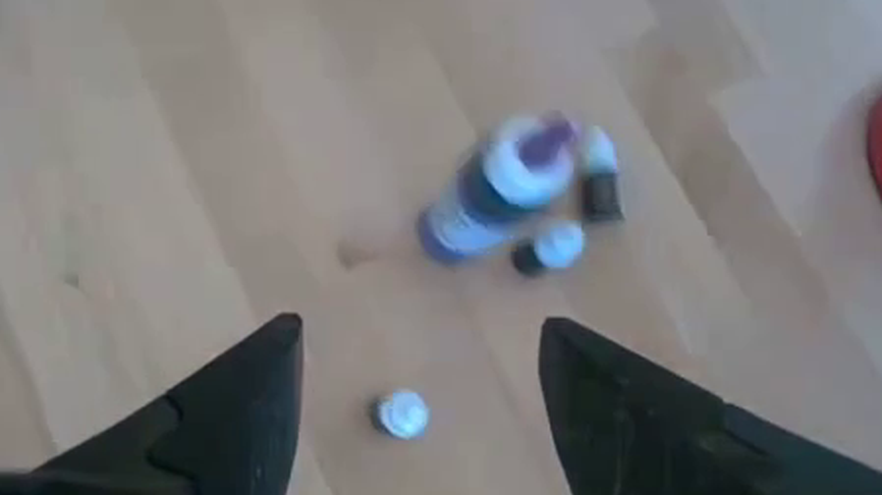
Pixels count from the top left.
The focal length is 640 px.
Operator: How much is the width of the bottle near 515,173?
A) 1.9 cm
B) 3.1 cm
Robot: B
